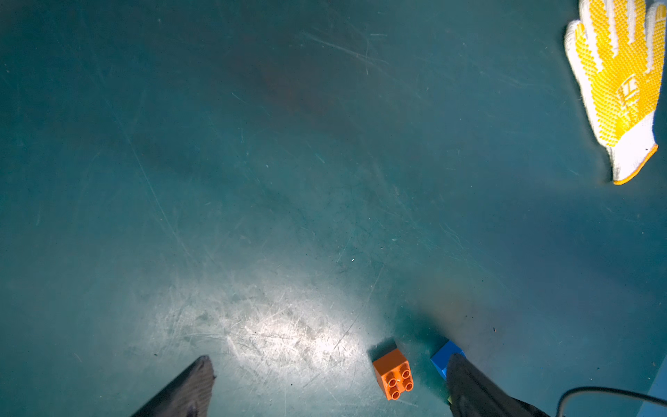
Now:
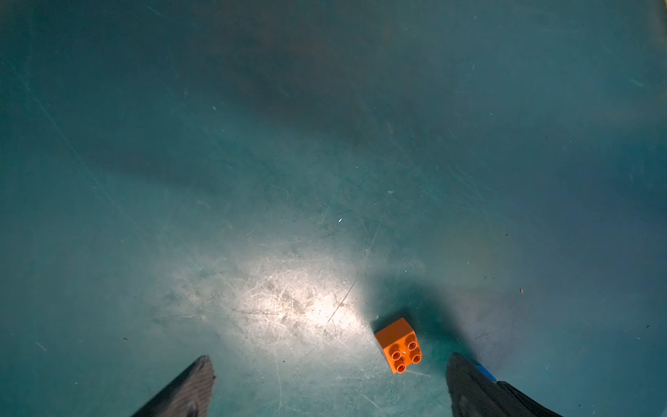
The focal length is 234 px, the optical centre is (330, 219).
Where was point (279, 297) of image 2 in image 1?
[295, 323]
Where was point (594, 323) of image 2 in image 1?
[555, 362]
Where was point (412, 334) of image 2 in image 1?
[406, 363]
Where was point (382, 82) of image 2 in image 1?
[393, 156]
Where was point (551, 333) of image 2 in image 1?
[520, 370]
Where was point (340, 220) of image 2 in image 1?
[352, 260]
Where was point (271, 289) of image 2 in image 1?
[290, 315]
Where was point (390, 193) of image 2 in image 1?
[393, 240]
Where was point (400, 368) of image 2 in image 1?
[395, 395]
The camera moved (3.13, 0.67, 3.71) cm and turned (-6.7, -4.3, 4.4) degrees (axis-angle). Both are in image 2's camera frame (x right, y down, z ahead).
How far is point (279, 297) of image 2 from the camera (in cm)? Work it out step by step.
Match in image 1: (295, 323)
Lens distortion: small
Corrected for the turn = (295, 323) rotated by (6.7, 4.3, -4.4) degrees = (321, 293)
Shift in x = 321 − 279 = 42 px
Pixels from centre = 321 − 330 = -9 px
Depth = (focal length × move right − pixels from centre × move ahead) / shift = (234 × 3.13 − (-9) × 3.71) / 42 = (732.42 − (-33.39)) / 42 = 765.81 / 42 = 18.2 cm
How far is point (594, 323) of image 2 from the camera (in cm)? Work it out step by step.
Match in image 1: (555, 362)
Lens distortion: small, but non-square pixels can throw off triangulation
Depth ≈ 30.4 cm
